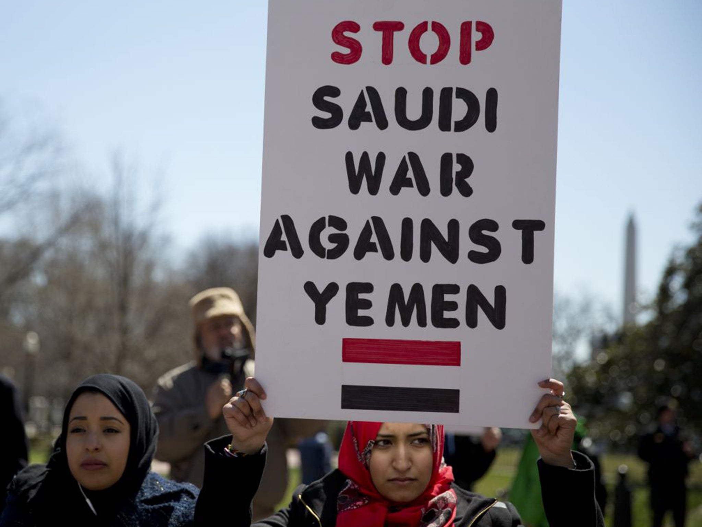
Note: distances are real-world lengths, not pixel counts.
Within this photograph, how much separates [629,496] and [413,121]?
25.5 feet

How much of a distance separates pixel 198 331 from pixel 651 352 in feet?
62.1

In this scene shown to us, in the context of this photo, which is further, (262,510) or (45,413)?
(45,413)

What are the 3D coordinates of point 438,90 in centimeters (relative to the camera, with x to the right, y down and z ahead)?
(26, -51, 254)

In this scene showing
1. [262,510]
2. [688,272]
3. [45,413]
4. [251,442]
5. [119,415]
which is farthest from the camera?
[45,413]

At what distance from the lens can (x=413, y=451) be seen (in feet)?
9.22

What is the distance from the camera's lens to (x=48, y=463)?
3.38 metres

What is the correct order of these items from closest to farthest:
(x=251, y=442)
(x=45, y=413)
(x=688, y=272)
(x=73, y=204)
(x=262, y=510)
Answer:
1. (x=251, y=442)
2. (x=262, y=510)
3. (x=688, y=272)
4. (x=73, y=204)
5. (x=45, y=413)

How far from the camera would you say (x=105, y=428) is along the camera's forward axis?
10.4 ft

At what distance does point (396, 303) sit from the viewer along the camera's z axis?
2.47m

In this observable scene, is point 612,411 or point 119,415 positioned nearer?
point 119,415

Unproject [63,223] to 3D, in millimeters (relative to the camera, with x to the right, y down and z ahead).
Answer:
(-9737, -1364, 29328)

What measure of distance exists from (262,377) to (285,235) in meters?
0.41

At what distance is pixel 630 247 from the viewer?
43438 millimetres

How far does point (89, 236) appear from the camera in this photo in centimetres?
2734

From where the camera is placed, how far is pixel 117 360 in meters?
21.0

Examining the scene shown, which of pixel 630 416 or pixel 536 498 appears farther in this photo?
pixel 630 416

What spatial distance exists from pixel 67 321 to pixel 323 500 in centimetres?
2482

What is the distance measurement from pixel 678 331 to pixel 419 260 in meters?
20.2

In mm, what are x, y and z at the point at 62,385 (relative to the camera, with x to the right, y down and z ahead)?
(-10094, 4276, 30297)

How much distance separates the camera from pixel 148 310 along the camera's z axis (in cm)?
2609

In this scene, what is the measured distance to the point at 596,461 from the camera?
564 centimetres

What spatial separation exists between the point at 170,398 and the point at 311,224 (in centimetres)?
247
